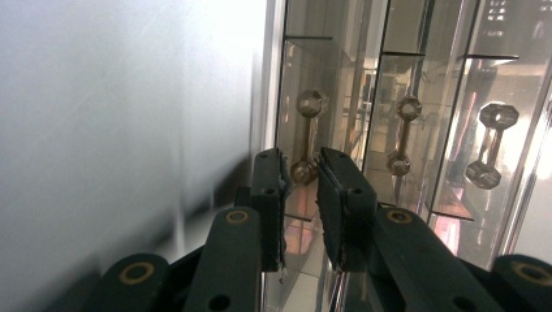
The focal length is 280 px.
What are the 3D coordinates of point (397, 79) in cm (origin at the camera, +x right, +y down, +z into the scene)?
(5.5, -3.4, 12.6)

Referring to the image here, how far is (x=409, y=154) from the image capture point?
0.429ft

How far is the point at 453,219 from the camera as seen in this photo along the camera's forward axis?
132 mm

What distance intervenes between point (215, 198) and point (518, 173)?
124mm

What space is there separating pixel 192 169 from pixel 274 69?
0.048 meters

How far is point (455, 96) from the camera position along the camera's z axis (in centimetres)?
12.1

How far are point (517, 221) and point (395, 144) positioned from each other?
0.061 metres

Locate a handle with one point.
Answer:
(306,133)

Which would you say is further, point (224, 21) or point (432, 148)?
point (432, 148)

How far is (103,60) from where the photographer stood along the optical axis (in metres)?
0.047

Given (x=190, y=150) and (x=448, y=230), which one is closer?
(x=190, y=150)

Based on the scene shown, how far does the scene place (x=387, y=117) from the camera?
13.0 cm

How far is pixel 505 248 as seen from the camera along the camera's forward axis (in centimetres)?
12.6

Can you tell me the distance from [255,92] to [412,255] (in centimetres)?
7.2

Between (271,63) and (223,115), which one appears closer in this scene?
(223,115)

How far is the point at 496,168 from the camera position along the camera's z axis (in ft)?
0.390

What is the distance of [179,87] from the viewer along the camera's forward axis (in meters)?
0.065

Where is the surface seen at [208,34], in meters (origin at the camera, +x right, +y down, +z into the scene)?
(-0.017, -0.031, 0.072)
